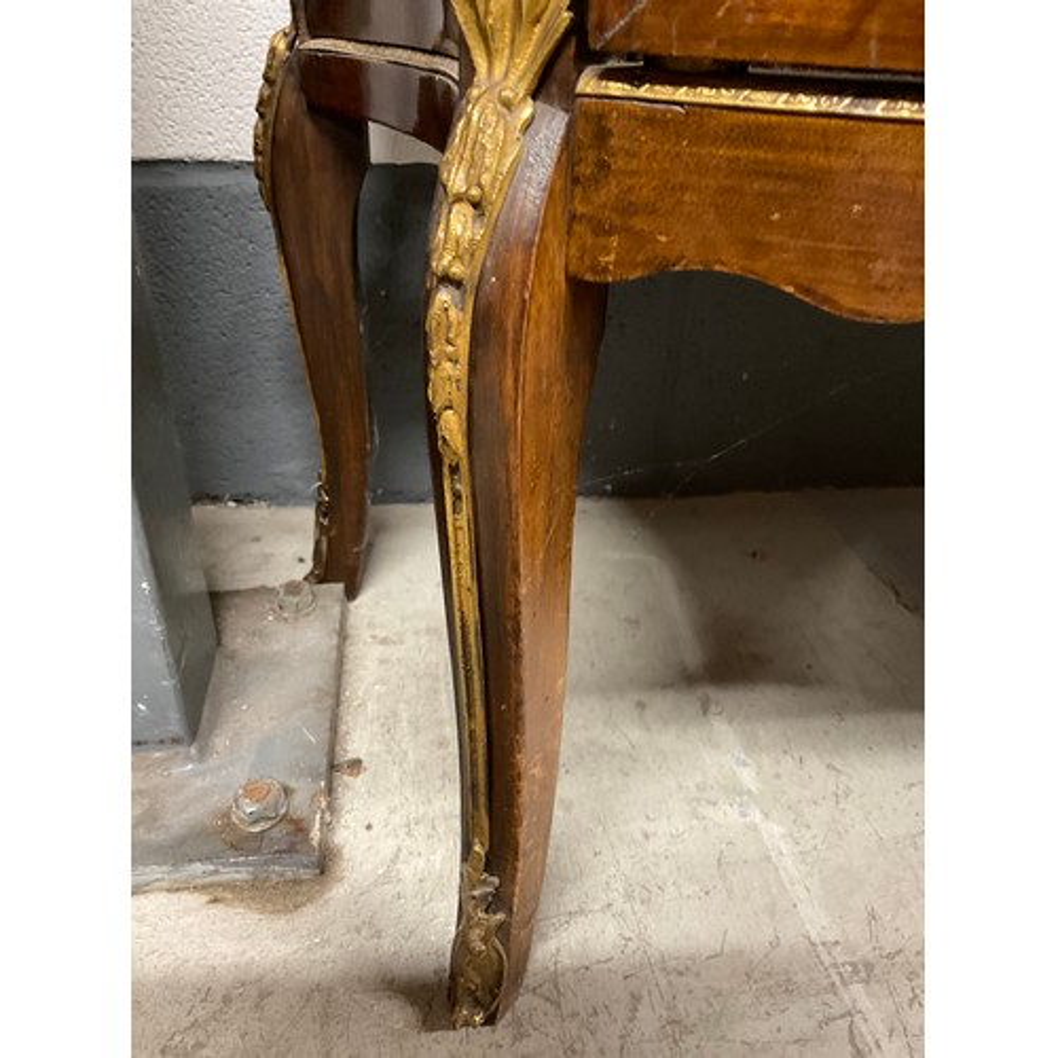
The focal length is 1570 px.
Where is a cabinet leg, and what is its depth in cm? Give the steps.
Location: (504, 515)
Edge pixels: (479, 96), (485, 1023)
Size in the image = √((485 - 479)² + (1023 - 96)²) = 927 px
Real size ≈ 32.4 cm
Distance = focal length × real size / size in the image = 1570 × 32.4 / 927 = 54.9 cm
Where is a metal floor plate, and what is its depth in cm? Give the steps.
Location: (246, 748)
Edge pixels: (189, 885), (318, 585)
Size in the image = √((318 - 189)² + (885 - 585)²) = 327 px
Real size ≈ 16.7 cm
Distance = focal length × real size / size in the image = 1570 × 16.7 / 327 = 80.2 cm
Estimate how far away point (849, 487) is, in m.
1.149
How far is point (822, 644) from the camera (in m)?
0.924
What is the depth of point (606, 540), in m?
1.048
